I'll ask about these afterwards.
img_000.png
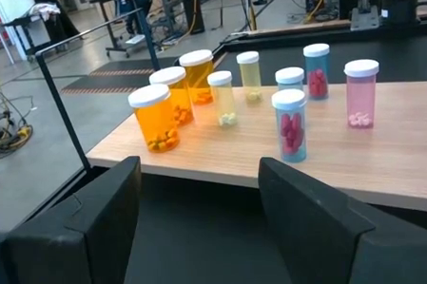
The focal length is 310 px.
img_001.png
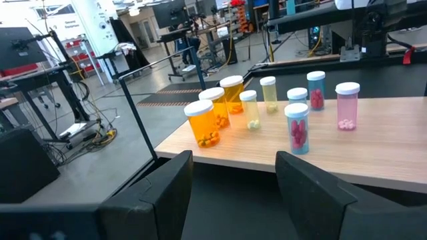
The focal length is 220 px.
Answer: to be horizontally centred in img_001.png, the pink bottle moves left.
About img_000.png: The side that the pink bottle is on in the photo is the right.
